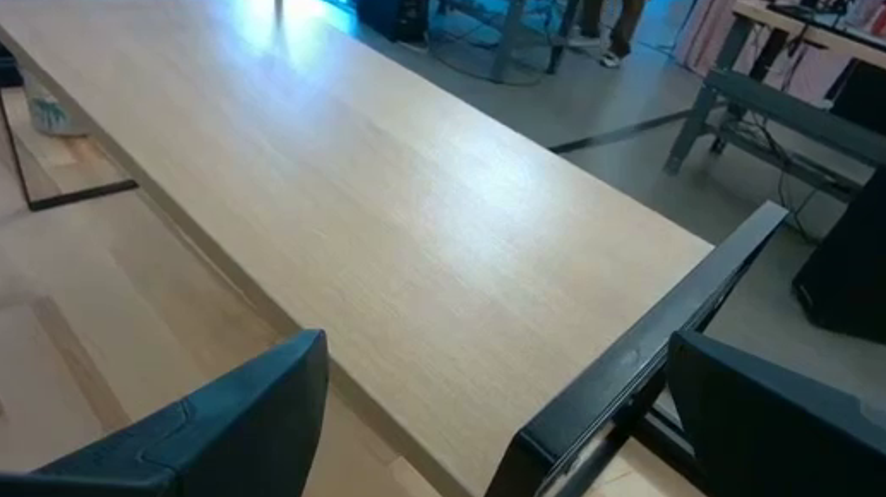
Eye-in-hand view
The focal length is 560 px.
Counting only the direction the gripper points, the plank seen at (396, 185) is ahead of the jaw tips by 17 centimetres.
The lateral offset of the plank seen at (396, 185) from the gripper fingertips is 4 centimetres to the left.
